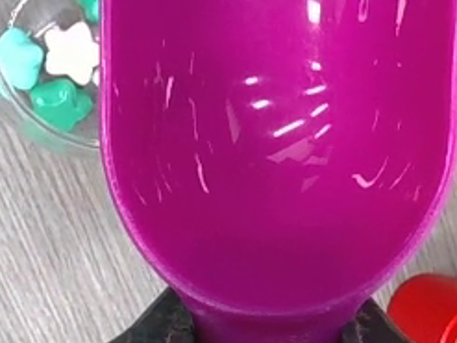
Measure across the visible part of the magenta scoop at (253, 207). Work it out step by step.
True size ~ 5.2 cm
Edge pixels: (117, 207), (439, 207)
Size in the image = 439 - 117 = 322 px
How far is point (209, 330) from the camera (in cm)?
11.4
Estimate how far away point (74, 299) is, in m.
0.323
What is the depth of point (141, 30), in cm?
12.3
